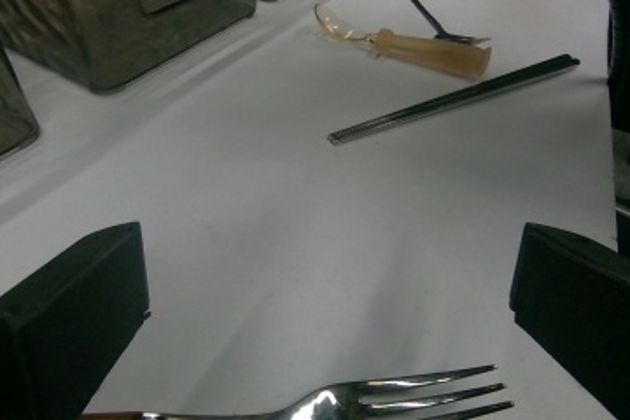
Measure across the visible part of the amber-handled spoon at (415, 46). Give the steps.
Real span ≈ 12.4 cm
Endpoints: (319, 21), (484, 65)
Span in pixels = √((484 - 319)² + (65 - 21)²) = 171 px
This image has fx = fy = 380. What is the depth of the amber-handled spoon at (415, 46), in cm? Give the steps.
Depth = focal length · real span / span in pixels = 380 · 12.4 / 171 = 27.6 cm
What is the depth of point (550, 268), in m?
0.071
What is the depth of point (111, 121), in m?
0.191
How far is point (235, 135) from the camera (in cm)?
19.5
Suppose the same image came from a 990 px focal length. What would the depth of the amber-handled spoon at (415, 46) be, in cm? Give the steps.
Depth = focal length · real span / span in pixels = 990 · 12.4 / 171 = 71.8 cm
